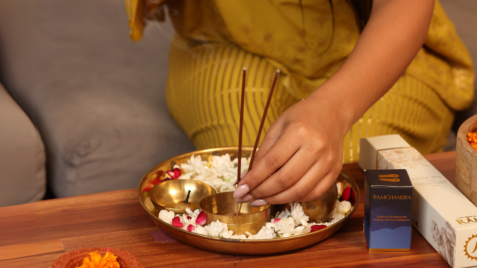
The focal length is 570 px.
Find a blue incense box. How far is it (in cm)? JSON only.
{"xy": [388, 209], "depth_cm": 61.8}
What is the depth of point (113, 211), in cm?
72.4
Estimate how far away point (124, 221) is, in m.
0.702
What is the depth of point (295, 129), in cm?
62.1
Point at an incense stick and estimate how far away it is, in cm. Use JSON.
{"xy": [240, 134], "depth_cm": 62.7}
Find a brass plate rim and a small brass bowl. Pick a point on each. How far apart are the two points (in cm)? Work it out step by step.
Brass plate rim: pixel (242, 242), depth: about 59.8 cm
Small brass bowl: pixel (234, 221), depth: about 61.8 cm
Gap across the image: about 2.0 cm
Depth gap = 61.8 - 59.8 = 2.0 cm
Straight-line distance = sqrt(gap across the image^2 + depth gap^2) = sqrt(2.0^2 + 2.0^2) = 2.8 cm
